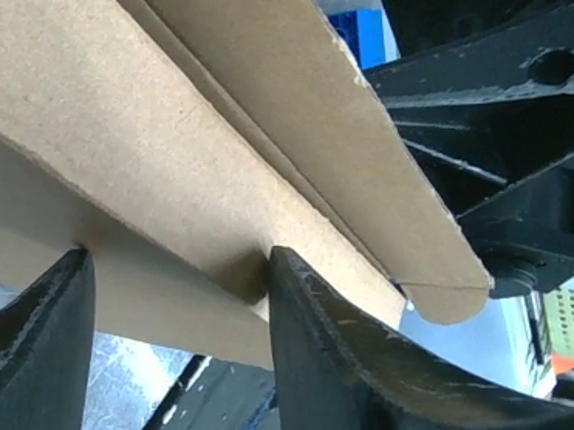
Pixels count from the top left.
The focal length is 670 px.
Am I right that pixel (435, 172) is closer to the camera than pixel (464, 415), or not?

No.

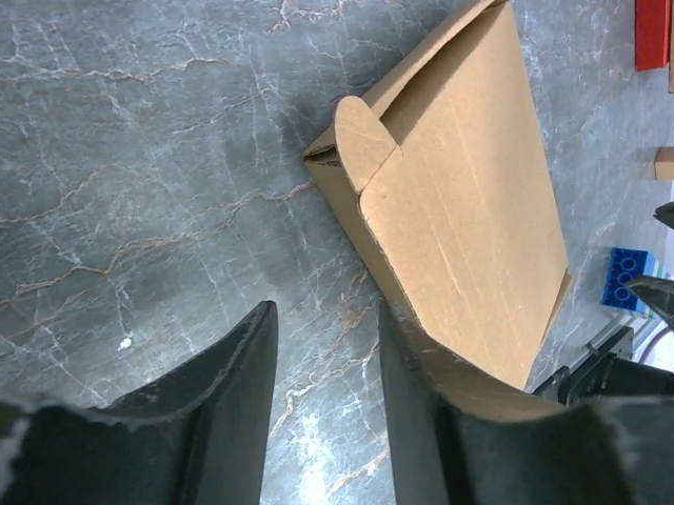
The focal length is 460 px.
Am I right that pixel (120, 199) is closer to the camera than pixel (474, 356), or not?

Yes.

